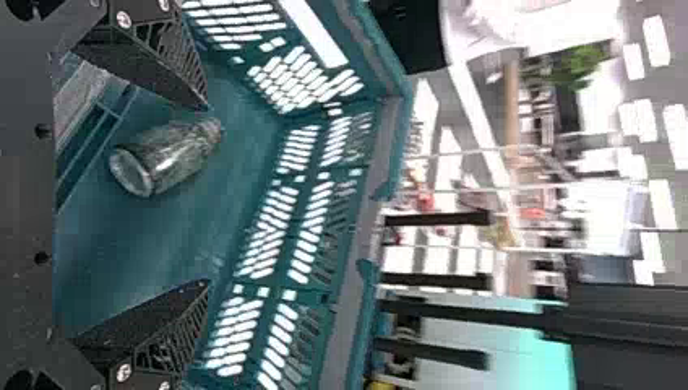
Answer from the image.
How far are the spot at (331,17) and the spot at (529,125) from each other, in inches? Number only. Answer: 301.9
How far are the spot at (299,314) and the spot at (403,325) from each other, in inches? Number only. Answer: 75.8
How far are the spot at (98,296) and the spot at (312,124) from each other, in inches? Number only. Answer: 14.6
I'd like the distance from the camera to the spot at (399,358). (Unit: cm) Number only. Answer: 202.2
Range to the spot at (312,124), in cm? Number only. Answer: 58.3
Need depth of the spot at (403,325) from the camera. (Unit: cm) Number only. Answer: 217.1
